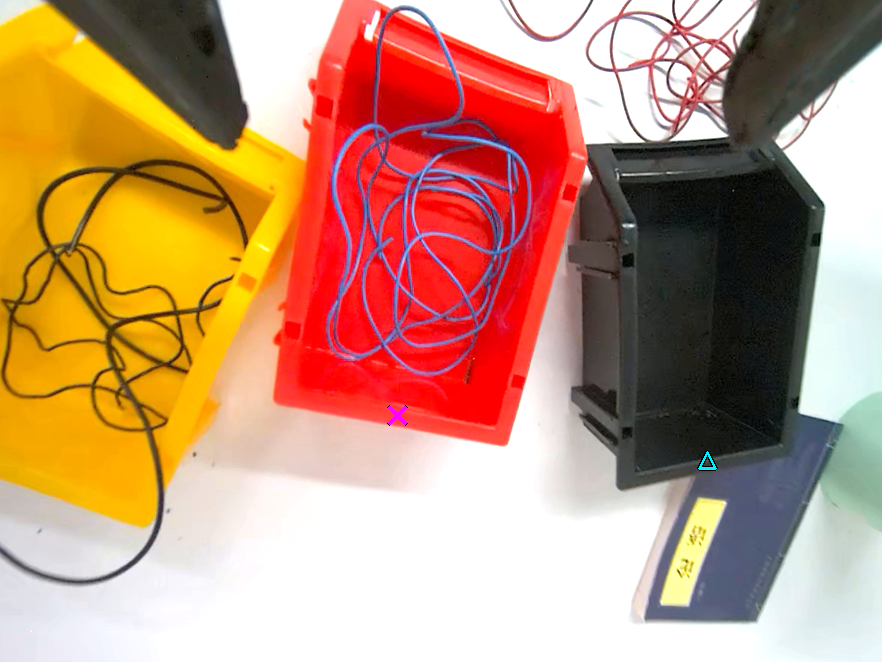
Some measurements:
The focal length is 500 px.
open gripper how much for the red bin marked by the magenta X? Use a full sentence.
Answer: For the red bin marked by the magenta X, the width is 117 mm.
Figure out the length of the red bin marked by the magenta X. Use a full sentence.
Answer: From one end to the other, the red bin marked by the magenta X is roughly 180 mm.
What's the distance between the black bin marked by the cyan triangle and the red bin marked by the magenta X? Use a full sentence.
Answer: Measured point to point, the black bin marked by the cyan triangle and the red bin marked by the magenta X are 186 mm apart.
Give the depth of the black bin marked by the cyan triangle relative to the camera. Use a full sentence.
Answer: The distance between the lens and the black bin marked by the cyan triangle is 303 mm.
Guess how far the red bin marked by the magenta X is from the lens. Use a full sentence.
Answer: The estimated depth of the red bin marked by the magenta X from the camera is 250 mm.
